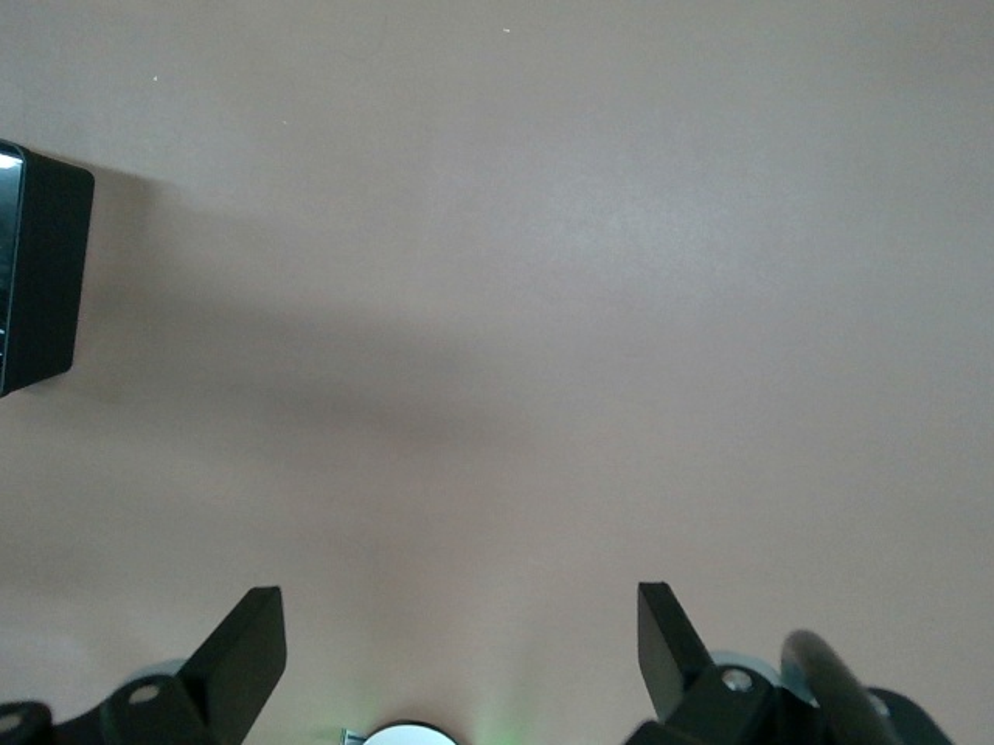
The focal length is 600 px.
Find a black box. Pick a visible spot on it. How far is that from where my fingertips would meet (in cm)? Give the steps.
Where the fingertips would meet: at (461, 593), depth ≈ 16.4 cm
Black box: at (47, 194), depth ≈ 55.5 cm
Forward = object depth − fingertip depth = 55.5 − 16.4 = 39.1 cm
Right of the fingertips ≈ -41.2 cm
Down from the fingertips ≈ -22.8 cm
Total distance = √(forward² + right² + down²) = √(39.1² + (-41.2)² + (-22.8)²) = 61.2 cm
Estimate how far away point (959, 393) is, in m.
0.63
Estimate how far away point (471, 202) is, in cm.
61.7
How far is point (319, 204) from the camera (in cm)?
62.5
